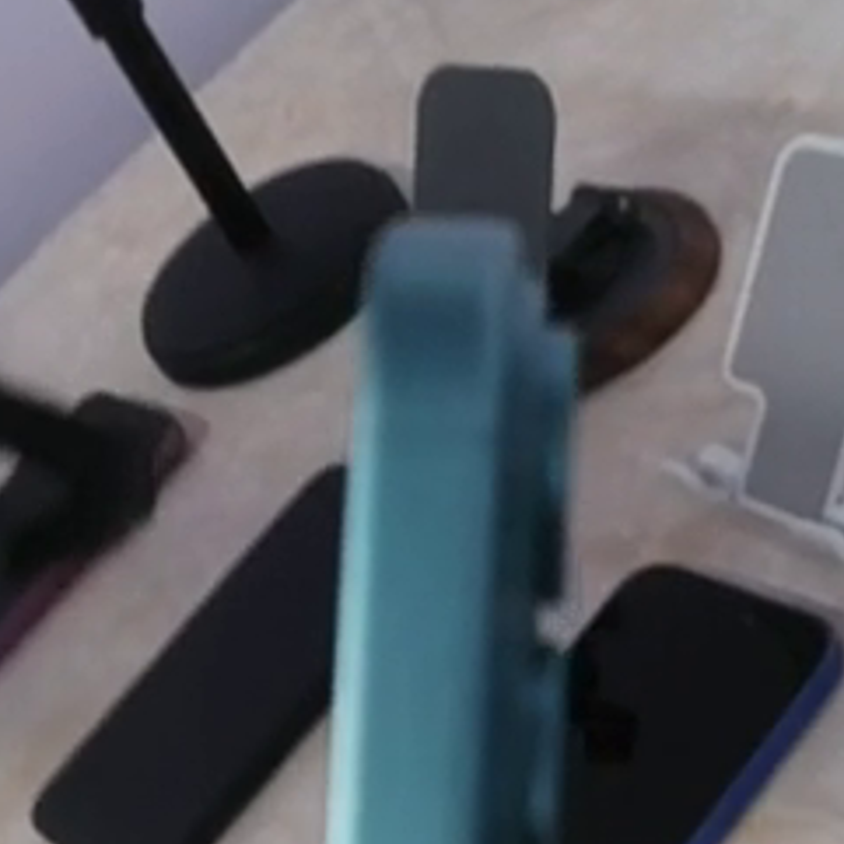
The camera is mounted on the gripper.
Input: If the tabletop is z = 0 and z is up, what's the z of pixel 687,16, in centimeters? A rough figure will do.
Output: Approx. 0 cm.
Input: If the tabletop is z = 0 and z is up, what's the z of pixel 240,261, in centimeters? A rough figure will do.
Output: Approx. 2 cm.
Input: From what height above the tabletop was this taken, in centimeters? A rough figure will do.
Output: Approx. 31 cm.
